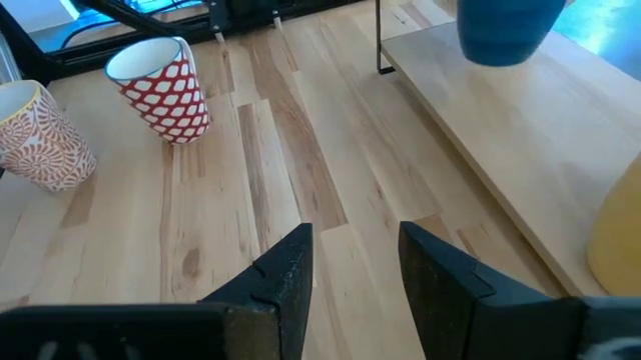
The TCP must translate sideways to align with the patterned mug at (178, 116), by 18.4 cm to the left.
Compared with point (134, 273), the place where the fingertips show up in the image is higher.
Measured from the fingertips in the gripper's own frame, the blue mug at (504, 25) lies 12.7 cm to the right, 8.0 cm up and 18.1 cm forward.
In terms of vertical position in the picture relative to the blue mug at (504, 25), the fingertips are further down.
